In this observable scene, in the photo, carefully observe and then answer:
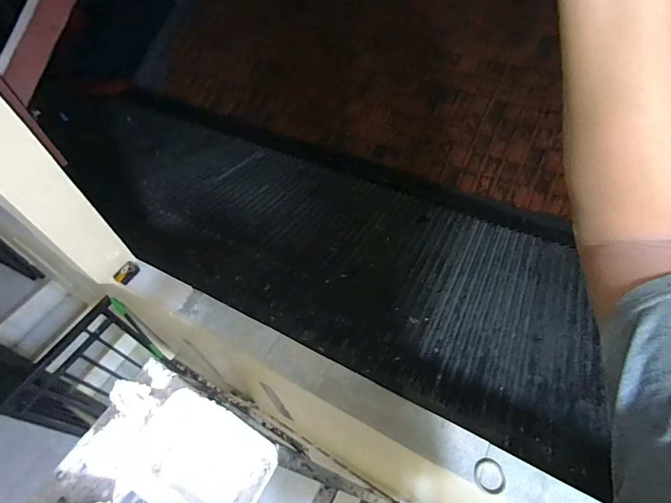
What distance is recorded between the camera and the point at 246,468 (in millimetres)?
479

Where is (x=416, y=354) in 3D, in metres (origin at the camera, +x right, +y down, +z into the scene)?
(0.575, 0.726, 2.564)

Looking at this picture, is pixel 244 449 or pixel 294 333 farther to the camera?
pixel 294 333

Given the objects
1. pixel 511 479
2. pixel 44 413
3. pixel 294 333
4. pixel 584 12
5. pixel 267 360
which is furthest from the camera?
pixel 294 333

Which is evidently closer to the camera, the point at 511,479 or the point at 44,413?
the point at 511,479

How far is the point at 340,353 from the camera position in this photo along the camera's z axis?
99.90 inches

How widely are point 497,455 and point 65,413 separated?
232.5 cm

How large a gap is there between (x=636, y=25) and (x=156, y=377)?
25.87 inches

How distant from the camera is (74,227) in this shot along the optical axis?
4.666 ft

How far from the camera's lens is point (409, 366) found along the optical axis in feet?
8.351

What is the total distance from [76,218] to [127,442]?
1.225 m

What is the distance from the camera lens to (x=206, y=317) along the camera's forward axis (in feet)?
4.933

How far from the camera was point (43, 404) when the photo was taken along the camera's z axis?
77.40 inches

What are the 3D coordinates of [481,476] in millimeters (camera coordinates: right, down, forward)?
(454, 696, 1130)

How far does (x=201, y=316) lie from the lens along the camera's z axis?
4.987ft

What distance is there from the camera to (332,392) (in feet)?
4.323

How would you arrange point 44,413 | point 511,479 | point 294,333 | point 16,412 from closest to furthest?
point 511,479 → point 16,412 → point 44,413 → point 294,333

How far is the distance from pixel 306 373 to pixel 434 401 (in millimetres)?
1451

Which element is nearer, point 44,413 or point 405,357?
point 44,413

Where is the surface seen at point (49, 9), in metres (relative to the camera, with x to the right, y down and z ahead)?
(-0.947, -0.805, 1.194)

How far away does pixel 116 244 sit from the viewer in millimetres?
1595

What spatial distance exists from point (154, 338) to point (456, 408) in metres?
2.029

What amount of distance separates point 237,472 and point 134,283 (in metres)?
1.542
